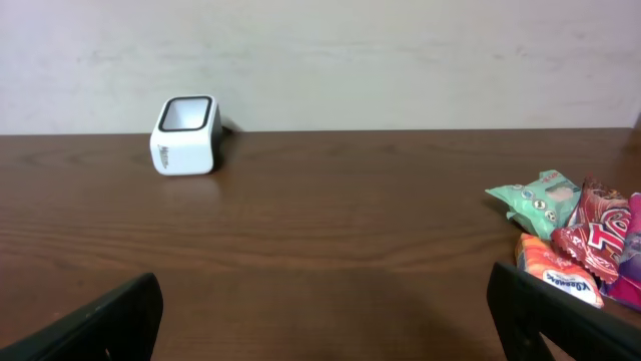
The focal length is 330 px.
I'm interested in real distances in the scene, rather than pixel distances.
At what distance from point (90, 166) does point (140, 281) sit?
1.755 feet

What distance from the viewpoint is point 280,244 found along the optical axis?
1.160 feet

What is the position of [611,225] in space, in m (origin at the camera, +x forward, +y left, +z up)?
(0.267, -0.244, -0.038)

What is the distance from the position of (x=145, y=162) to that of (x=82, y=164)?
10.4cm

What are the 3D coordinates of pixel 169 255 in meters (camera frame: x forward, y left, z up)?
(0.344, 0.157, -0.081)

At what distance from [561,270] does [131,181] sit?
52.2 cm

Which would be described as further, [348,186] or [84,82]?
[84,82]

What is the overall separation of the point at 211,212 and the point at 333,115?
0.292 meters

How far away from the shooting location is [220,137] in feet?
1.792

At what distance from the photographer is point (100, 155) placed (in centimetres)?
55.2

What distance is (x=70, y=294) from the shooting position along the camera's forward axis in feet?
0.997

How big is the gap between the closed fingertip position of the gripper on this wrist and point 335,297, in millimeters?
210

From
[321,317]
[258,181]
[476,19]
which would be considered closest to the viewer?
[321,317]

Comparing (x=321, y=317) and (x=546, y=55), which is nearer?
(x=321, y=317)

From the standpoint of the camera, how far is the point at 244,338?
10.28 inches

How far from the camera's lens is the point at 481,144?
544 mm

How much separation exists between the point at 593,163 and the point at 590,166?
0.049 feet

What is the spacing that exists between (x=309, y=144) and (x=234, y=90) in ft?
0.537

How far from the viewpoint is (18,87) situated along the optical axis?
0.583 meters

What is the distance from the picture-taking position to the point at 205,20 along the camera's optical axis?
511 mm

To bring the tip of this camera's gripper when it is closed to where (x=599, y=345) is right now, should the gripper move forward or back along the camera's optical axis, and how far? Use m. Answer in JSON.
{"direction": "back", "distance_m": 0.039}

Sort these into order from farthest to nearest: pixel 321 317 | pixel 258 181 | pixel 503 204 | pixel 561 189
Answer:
pixel 258 181 → pixel 503 204 → pixel 561 189 → pixel 321 317

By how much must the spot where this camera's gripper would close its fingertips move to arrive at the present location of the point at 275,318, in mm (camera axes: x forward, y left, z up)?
(181, 35, -84)

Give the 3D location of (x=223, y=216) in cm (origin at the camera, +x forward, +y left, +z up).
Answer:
(39.9, 11.5, -4.5)

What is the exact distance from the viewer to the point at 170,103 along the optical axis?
0.501 metres

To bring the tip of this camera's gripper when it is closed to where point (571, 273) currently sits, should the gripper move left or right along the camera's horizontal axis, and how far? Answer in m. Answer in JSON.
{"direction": "right", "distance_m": 0.202}

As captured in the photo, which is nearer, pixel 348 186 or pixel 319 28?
pixel 348 186
